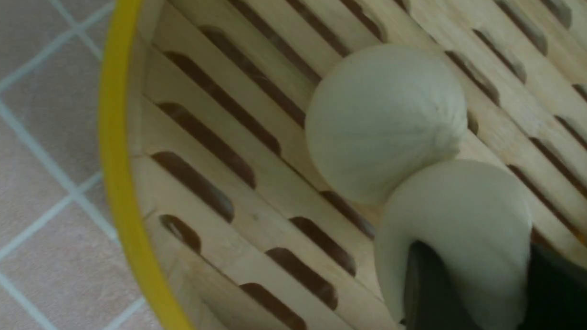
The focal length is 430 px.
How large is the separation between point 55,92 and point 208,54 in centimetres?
6.5

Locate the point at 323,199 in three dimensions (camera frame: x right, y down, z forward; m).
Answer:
(0.011, 0.012, 0.155)

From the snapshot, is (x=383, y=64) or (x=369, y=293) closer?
(x=383, y=64)

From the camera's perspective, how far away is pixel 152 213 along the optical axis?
0.146 m

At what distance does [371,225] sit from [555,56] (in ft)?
0.321

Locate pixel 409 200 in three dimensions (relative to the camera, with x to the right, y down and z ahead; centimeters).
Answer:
(3.1, 1.0, 11.5)

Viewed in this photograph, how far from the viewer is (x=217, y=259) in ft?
0.491

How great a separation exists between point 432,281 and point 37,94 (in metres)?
0.156

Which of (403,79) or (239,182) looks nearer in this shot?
(403,79)

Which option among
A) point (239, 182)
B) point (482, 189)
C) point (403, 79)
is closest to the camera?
point (482, 189)

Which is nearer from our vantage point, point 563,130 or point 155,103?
point 155,103

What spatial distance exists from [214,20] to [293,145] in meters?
0.051

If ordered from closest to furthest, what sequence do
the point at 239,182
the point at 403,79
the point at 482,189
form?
the point at 482,189, the point at 403,79, the point at 239,182

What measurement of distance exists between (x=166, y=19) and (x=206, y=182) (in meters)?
0.056

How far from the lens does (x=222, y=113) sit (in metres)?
0.151

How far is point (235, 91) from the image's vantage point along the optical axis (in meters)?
0.152

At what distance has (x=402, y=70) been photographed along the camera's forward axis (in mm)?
130

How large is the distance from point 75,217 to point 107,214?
1.2 cm

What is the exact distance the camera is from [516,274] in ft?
0.318

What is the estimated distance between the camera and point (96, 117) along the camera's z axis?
17.0cm

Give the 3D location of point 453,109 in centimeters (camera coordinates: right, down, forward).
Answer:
(4.9, -1.7, 13.1)

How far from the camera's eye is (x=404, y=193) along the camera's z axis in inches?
4.67

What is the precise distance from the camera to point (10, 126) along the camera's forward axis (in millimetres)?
166
